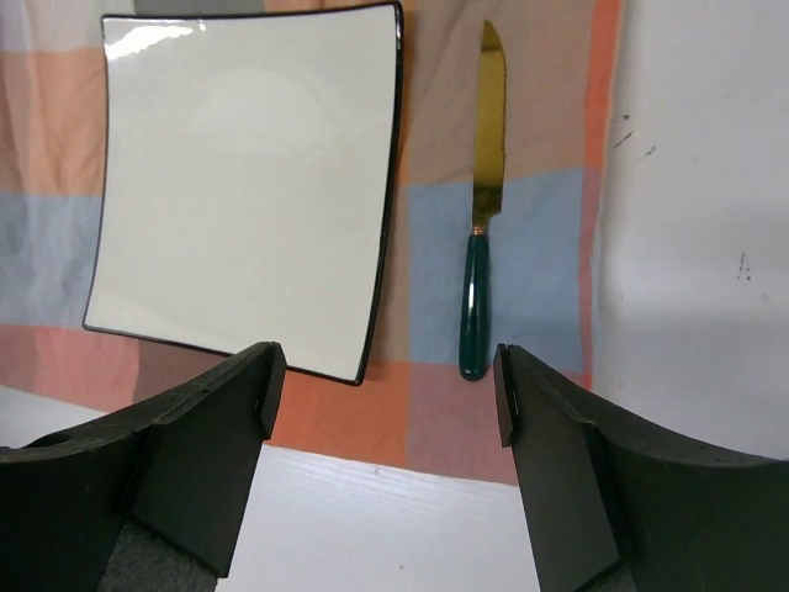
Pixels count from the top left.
Operator: Relative to the gripper, how far over to the left or right is the square white plate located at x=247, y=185?
A: 3.8 inches to the right
B: 3.8 inches to the left
Robot: B: 3.8 inches to the left
Operator: Is the square white plate still farther away than 5 inches along the line the tool tip is pointing?
A: Yes
B: No
Robot: A: Yes
Operator: Please report the left/right offset of the knife from the gripper.
A: 1.8 inches to the right
B: 1.8 inches to the left
Robot: A: 1.8 inches to the right
Operator: How far does the TCP still need to travel forward to reach the level of the knife?
A: 4.2 inches
B: 2.5 inches
Robot: A: 4.2 inches
